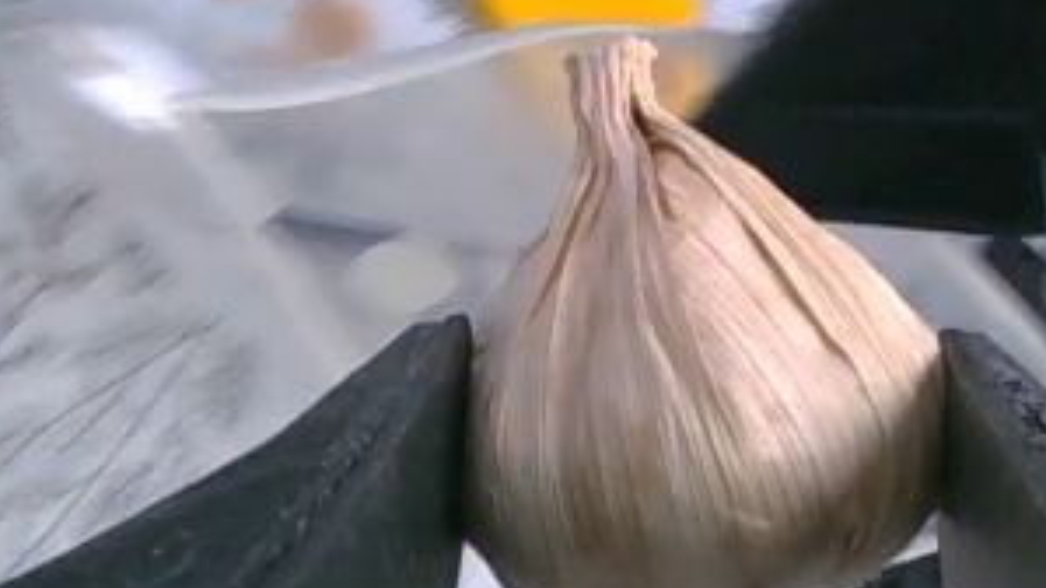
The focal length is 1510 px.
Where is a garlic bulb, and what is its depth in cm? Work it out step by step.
Position in the image: (708, 365)
Edges: (481, 326), (938, 360)
Size in the image = sqrt((938 - 481)^2 + (360 - 326)^2) = 458 px
Actual size ≈ 4.1 cm
Depth = focal length * actual size / size in the image = 1510 * 4.1 / 458 = 13.5 cm
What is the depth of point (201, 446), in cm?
44.1
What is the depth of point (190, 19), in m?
0.498
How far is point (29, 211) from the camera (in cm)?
44.0
